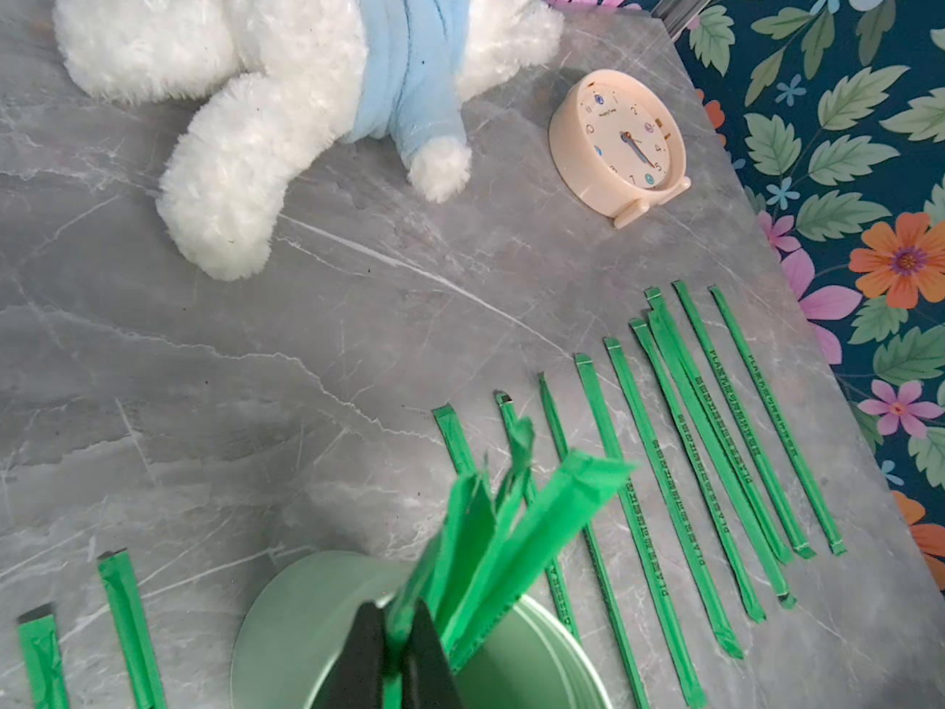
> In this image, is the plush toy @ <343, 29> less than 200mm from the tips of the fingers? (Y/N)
N.
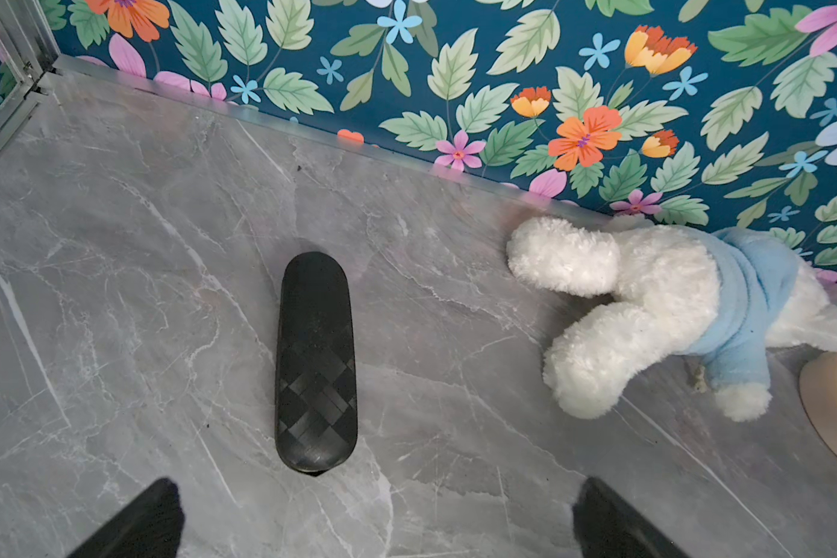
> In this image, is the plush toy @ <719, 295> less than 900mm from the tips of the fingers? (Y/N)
Y.
